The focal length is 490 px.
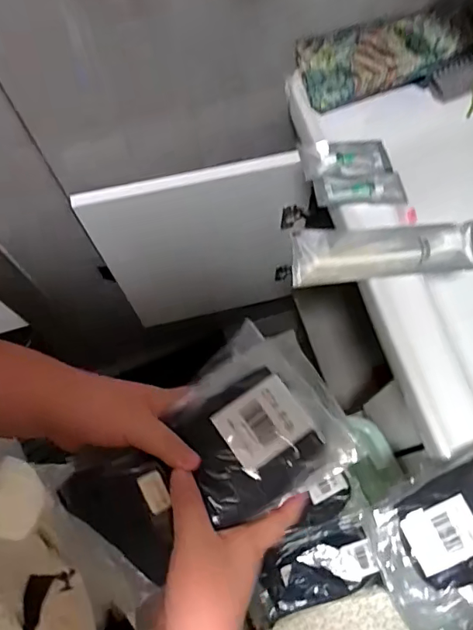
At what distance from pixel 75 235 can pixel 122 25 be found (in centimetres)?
34.9

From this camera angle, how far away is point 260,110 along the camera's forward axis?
70.0 cm

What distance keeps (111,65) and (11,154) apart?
0.17m

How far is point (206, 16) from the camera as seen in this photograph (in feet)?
1.62

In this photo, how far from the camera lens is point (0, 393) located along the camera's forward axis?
12.99 inches

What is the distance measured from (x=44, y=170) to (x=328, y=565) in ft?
2.11

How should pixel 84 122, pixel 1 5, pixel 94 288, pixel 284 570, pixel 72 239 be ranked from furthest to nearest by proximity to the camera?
pixel 94 288 > pixel 72 239 > pixel 284 570 > pixel 84 122 > pixel 1 5

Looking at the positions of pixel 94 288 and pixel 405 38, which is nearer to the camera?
pixel 405 38

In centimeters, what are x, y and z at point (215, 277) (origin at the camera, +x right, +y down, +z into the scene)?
(-3.5, -6.3, 88.6)

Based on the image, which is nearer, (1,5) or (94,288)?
(1,5)

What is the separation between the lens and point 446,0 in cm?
56.1

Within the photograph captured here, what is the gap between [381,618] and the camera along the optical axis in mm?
632

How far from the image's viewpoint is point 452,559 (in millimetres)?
369

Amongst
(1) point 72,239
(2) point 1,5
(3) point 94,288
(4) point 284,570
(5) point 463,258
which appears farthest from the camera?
(3) point 94,288

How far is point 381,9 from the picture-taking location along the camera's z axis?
55.2 centimetres

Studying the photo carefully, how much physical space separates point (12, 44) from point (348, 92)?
34.9 centimetres

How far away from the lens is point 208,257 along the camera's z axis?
32.33 inches

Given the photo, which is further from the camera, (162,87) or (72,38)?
(162,87)

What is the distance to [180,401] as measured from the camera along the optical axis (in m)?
0.36

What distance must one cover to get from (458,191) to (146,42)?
423 millimetres

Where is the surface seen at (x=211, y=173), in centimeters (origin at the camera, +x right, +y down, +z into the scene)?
(-3.1, -17.9, 65.3)

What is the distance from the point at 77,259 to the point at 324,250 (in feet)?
1.55

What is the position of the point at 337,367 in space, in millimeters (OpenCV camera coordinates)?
(201, 106, 958)
